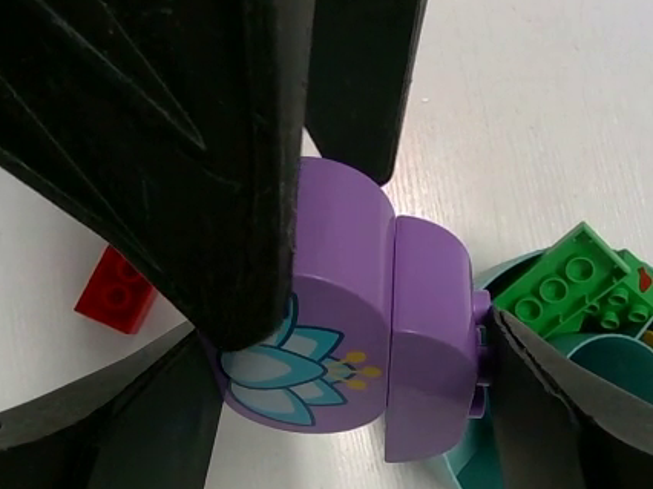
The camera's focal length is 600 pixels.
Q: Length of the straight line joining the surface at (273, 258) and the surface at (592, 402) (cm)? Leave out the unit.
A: 5.2
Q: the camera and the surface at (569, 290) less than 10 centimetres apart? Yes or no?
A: no
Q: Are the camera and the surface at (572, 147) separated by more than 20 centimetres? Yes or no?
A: yes
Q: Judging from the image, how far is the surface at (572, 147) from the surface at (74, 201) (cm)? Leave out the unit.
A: 36.5
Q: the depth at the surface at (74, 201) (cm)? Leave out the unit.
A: 9.1
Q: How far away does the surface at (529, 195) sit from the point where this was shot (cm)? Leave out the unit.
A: 38.2
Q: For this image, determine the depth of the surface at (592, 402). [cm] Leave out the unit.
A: 8.5
